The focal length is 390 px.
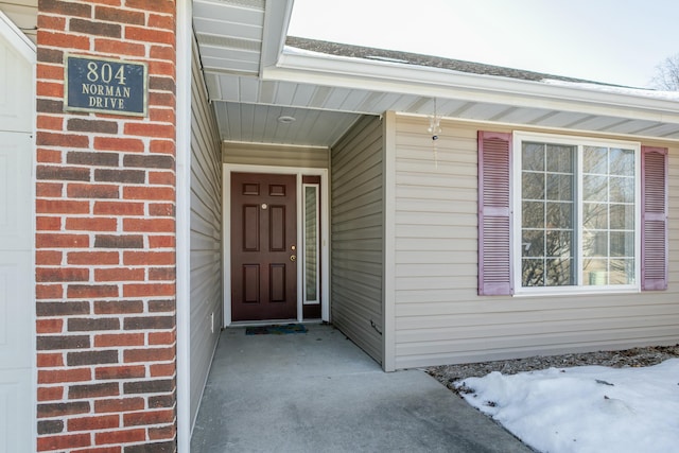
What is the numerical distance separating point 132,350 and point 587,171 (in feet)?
13.7

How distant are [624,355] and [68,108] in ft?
15.6

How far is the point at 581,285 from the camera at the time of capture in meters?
3.88

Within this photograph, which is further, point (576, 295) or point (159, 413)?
point (576, 295)

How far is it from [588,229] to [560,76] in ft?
6.95

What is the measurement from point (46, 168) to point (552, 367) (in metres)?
3.73

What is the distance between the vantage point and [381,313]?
346 centimetres

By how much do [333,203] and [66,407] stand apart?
149 inches

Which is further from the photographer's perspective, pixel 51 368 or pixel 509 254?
pixel 509 254

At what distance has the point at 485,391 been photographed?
2.84 meters

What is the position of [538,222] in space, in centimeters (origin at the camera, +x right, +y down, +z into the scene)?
(191, -4, 379)

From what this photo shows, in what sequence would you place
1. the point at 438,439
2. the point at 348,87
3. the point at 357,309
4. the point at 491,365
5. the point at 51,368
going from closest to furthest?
the point at 51,368, the point at 438,439, the point at 348,87, the point at 491,365, the point at 357,309

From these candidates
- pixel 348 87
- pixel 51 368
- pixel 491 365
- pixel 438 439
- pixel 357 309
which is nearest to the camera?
pixel 51 368

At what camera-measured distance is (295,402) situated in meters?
2.73

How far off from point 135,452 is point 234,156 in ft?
12.5

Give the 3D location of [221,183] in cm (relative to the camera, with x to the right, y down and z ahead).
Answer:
(-147, -54, 489)

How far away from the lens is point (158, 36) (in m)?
1.70

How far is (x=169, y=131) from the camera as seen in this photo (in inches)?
67.7

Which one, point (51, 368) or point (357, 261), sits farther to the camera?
point (357, 261)

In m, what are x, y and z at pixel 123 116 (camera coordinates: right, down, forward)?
(-0.91, -0.47, 1.67)

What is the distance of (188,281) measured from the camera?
74.0 inches

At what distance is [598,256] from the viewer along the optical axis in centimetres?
397

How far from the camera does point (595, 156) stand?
3945 millimetres
